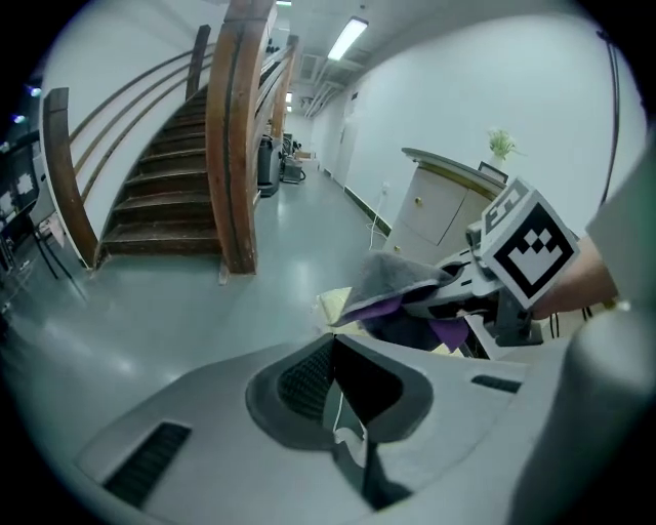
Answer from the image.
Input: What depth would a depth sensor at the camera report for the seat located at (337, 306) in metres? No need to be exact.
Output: 0.3 m
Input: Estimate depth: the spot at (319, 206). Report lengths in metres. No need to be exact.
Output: 1.8 m
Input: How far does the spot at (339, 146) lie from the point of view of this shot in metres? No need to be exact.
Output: 2.9 m
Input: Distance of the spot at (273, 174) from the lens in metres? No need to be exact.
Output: 1.7 m
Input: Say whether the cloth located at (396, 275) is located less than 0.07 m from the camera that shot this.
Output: No
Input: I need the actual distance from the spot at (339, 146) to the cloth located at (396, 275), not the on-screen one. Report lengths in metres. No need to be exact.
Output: 3.6 m
